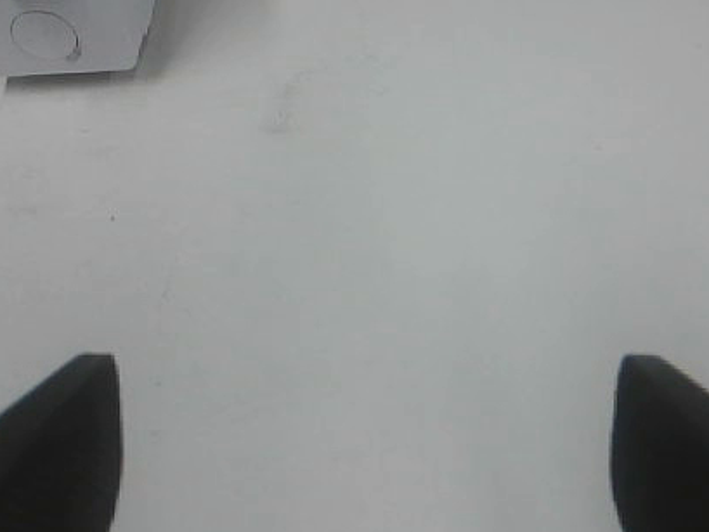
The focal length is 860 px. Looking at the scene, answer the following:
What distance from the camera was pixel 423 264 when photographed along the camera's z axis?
43.4 centimetres

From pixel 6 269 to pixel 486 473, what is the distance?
26.0 centimetres

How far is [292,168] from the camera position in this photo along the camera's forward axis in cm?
47.9

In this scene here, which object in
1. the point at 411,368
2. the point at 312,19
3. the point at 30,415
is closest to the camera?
the point at 30,415

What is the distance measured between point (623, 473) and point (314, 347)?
0.294 m

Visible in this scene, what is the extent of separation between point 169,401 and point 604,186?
24.7cm

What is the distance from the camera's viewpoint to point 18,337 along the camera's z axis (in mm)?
425

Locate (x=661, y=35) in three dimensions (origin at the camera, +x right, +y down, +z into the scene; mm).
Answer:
(192, -144, 532)

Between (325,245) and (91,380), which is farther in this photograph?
(325,245)

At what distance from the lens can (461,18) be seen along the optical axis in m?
0.552

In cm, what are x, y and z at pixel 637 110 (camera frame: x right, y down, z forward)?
(16.3, -9.0, 49.3)

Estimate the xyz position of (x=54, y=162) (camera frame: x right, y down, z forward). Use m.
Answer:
(-0.170, -0.059, 0.494)

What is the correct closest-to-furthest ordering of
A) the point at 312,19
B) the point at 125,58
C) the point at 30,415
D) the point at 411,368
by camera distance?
1. the point at 30,415
2. the point at 411,368
3. the point at 125,58
4. the point at 312,19

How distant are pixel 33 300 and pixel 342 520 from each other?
19.2 cm

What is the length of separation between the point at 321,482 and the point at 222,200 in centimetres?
16.9

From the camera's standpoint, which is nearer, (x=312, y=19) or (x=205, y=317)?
(x=205, y=317)

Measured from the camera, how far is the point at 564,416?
1.250 feet

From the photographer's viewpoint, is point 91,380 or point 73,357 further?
point 73,357

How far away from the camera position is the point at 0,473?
8.6 centimetres

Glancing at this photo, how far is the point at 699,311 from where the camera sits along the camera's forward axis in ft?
1.345

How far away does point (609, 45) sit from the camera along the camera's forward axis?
1.730 ft

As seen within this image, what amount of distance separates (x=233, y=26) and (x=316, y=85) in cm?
8.3

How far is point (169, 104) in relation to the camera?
0.516m
